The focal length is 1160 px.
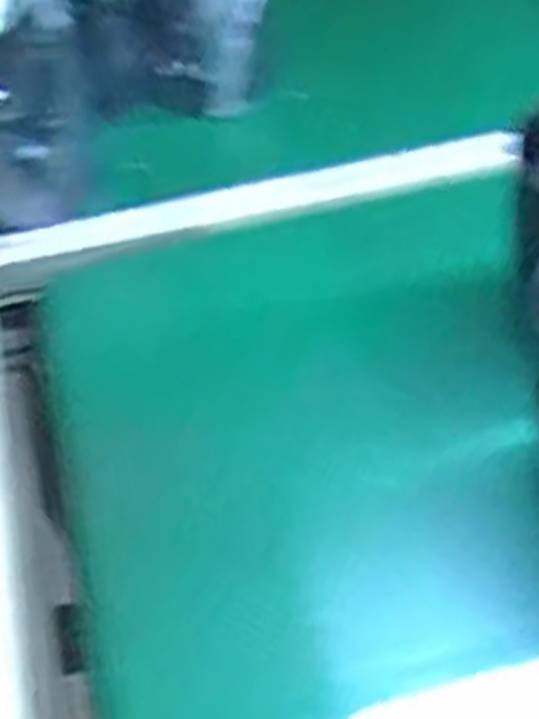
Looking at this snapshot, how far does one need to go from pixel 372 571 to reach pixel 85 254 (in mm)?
394

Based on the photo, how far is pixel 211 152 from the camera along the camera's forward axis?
3.603 ft

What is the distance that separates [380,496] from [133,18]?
1.619 ft

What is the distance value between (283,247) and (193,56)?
0.187m

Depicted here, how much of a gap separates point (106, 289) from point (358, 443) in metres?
0.272

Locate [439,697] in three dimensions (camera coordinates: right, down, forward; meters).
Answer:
(0.105, 0.211, 0.704)

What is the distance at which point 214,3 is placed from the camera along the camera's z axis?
3.309 ft

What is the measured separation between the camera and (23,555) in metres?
0.855

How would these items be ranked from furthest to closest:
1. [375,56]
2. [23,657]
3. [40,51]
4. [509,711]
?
[375,56], [40,51], [23,657], [509,711]

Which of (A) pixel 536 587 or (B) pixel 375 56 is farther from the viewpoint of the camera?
(B) pixel 375 56

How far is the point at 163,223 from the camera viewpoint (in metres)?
1.061

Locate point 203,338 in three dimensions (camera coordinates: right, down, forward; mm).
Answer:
(-56, -17, 1017)

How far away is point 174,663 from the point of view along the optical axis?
0.802 m

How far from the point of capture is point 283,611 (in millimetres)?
793

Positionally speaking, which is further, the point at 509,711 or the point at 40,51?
the point at 40,51

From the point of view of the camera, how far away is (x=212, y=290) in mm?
1024

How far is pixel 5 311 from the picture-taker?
0.985m

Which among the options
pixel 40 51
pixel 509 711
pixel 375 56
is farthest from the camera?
pixel 375 56

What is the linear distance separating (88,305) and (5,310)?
66 mm

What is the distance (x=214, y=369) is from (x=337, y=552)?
0.268m

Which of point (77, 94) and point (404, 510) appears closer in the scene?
point (404, 510)

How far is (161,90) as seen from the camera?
1.075 meters

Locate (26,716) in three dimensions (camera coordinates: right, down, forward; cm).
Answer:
(-15.4, 22.8, 74.5)
